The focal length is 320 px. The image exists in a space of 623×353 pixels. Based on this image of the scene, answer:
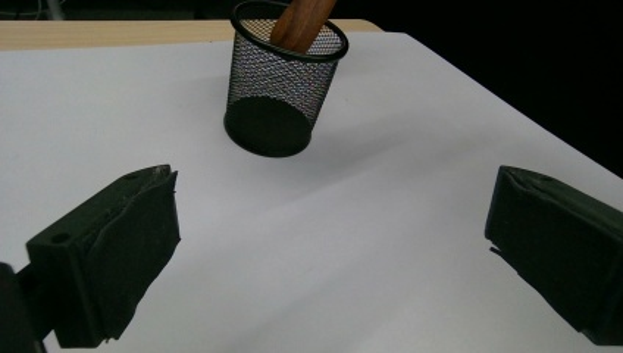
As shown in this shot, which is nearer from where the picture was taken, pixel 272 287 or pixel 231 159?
pixel 272 287

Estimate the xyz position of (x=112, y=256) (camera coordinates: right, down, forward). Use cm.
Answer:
(-3.8, 1.5, 6.1)

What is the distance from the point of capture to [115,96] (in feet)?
0.908

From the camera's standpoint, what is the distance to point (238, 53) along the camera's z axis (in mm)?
229

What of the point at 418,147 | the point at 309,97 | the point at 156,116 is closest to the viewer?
the point at 309,97

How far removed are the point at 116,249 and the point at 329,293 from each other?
0.550 ft

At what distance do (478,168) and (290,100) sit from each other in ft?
0.791

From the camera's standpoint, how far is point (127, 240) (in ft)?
0.213

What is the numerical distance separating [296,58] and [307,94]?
0.036 meters

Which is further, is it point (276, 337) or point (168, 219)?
point (276, 337)

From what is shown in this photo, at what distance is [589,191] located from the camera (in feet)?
1.291

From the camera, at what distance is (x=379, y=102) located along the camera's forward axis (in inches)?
15.60

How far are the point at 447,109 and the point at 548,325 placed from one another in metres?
0.284

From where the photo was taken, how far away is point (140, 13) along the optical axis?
1.587 meters

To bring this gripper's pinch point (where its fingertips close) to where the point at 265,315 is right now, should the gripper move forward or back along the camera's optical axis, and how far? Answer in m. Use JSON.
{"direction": "forward", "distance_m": 0.077}

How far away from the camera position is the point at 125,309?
0.066m

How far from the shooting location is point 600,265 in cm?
6.2

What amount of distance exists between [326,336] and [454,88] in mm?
433

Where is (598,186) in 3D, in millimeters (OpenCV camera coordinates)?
(371, 12, 409)

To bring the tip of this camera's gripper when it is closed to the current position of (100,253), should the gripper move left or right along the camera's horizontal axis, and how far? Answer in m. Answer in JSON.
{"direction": "left", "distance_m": 0.048}

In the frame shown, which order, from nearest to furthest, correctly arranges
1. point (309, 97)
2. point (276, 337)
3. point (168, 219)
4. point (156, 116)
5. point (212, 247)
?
point (168, 219) < point (276, 337) < point (212, 247) < point (309, 97) < point (156, 116)

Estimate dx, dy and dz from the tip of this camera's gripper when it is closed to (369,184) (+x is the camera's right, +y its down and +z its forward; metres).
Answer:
(0.043, 0.005, 0.180)

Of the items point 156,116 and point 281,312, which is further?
point 156,116

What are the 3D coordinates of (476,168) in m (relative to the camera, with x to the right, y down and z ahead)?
(0.186, -0.010, 0.358)

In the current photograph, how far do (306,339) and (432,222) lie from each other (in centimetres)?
15.4

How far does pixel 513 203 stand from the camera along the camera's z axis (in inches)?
3.15

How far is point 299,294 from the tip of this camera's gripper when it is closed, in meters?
0.118
